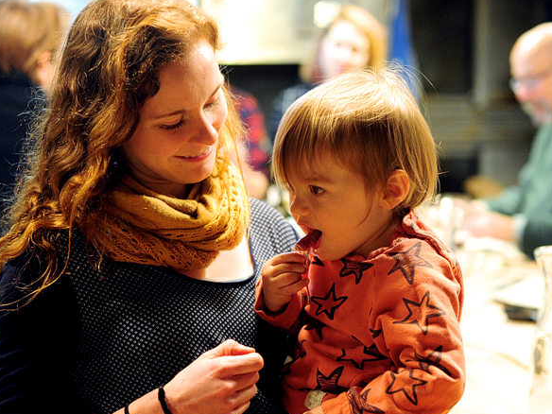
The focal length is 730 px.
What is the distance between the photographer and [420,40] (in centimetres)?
681

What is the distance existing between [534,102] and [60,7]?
85.8 inches

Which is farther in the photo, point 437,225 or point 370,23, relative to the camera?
point 370,23

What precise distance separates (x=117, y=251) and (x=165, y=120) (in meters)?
0.20

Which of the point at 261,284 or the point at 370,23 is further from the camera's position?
the point at 370,23

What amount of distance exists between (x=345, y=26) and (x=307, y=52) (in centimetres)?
137

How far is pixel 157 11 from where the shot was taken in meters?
1.02

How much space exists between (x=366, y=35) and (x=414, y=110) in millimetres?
2671

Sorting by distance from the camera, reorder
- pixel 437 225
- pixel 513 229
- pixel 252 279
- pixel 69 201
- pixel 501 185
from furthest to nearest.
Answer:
1. pixel 501 185
2. pixel 513 229
3. pixel 437 225
4. pixel 252 279
5. pixel 69 201

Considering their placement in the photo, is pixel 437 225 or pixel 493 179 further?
pixel 493 179

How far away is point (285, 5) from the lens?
502 centimetres

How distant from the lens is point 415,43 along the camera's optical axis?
688cm

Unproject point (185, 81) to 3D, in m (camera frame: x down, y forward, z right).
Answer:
(-0.17, 1.01, -0.12)

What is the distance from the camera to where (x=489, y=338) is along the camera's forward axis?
5.71ft

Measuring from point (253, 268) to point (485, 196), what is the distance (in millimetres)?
5193

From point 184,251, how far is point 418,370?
14.8 inches

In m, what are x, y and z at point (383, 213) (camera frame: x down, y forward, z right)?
(0.01, 1.04, 0.15)

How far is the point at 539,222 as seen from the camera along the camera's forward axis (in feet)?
9.76

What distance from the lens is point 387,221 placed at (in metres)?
1.05

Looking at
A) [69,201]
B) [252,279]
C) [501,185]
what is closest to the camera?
[69,201]

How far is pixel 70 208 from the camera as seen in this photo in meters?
1.00

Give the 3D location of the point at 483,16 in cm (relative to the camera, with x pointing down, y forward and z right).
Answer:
(-168, 654, 183)

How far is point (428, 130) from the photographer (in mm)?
1028
